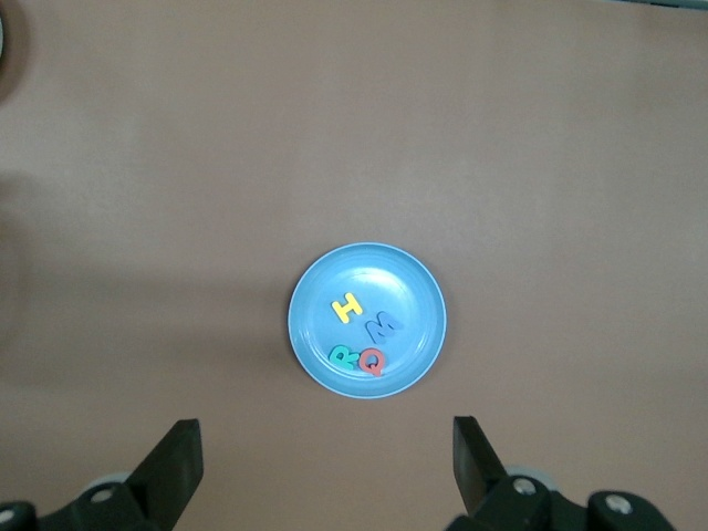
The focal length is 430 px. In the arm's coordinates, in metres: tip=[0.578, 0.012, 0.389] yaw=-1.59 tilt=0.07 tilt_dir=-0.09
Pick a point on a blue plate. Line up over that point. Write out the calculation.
Blue plate: pixel (367, 318)
Where the gripper would land: (344, 301)
Offset right in the image ≈ 0.030 m
Offset up in the image ≈ -0.022 m
Image right, in the arm's axes = (cos(yaw), sin(yaw)) = (cos(-1.59), sin(-1.59)) = (-0.019, -1.000)
Image up, in the arm's axes = (-sin(yaw), cos(yaw)) = (1.000, -0.019)
Move = offset right · image right + offset up · image up = 0.030 · (-0.019, -1.000) + (-0.022) · (1.000, -0.019) = (-0.023, -0.030) m
New position = tip + move = (0.578, 0.012) + (-0.023, -0.030) = (0.555, -0.018) m
Distance to move = √((-0.023)² + (-0.030)²) = 0.038 m
Lined up to begin with (within 0.02 m)? 0.038 ≥ 0.02, so no
